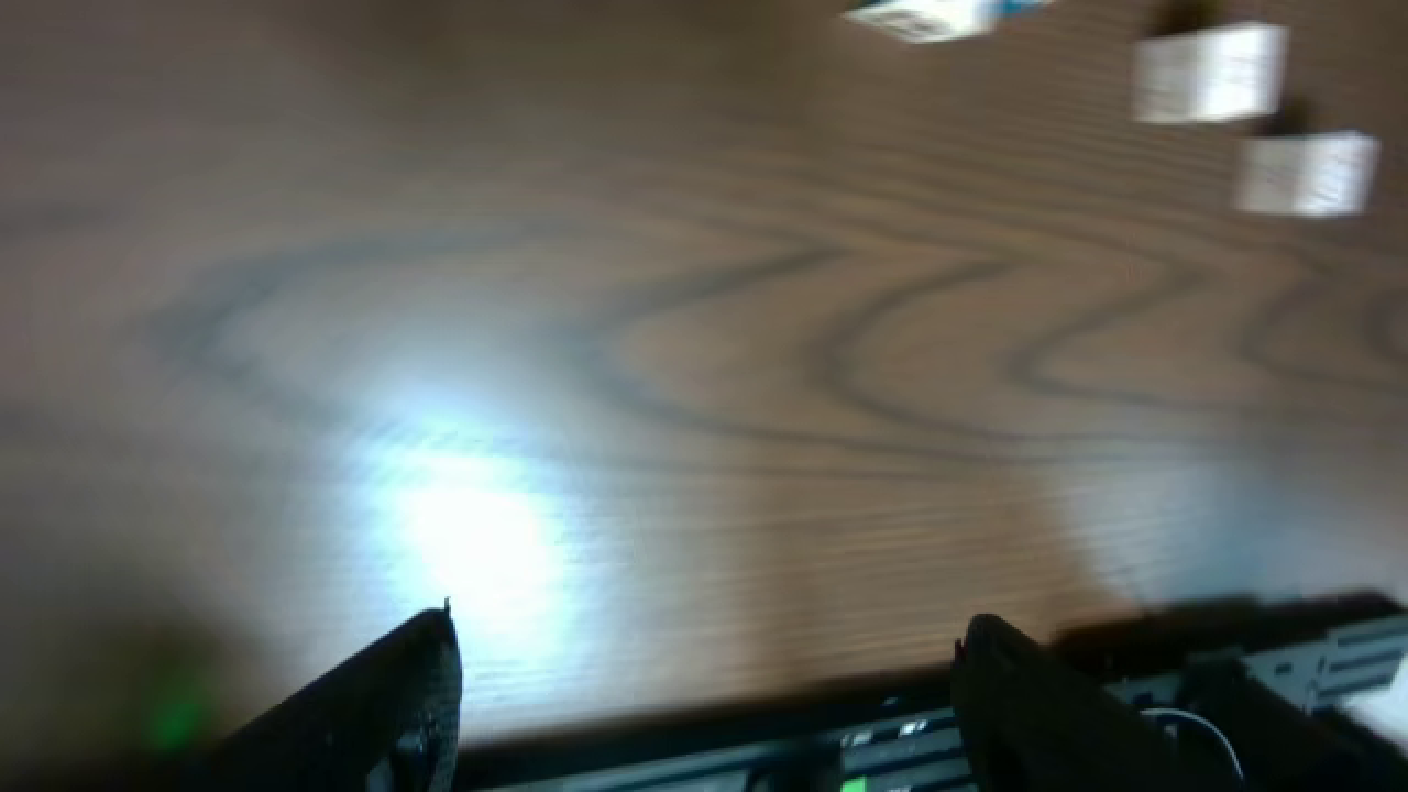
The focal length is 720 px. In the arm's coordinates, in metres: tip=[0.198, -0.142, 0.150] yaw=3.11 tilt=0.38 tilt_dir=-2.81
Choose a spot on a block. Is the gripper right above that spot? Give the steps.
Block: pixel (1307, 172)
Going straight down, the gripper lands at: (538, 353)
Offset right in the image ≈ 0.307 m
Offset up in the image ≈ 0.059 m
Image right, in the arm's axes = (cos(yaw), sin(yaw)) = (cos(3.11), sin(3.11)) = (-1.000, 0.032)
Image up, in the arm's axes = (-sin(yaw), cos(yaw)) = (-0.032, -1.000)
Move = offset right * image right + offset up * image up = 0.307 * (-1.000, 0.032) + 0.059 * (-0.032, -1.000) = (-0.309, -0.049) m
New position = tip + move = (0.198, -0.142) + (-0.309, -0.049) = (-0.111, -0.191) m
Distance to move = sqrt((-0.309)^2 + (-0.049)^2) = 0.313 m
Lined up (within 0.02 m)? 0.313 >= 0.02, so no
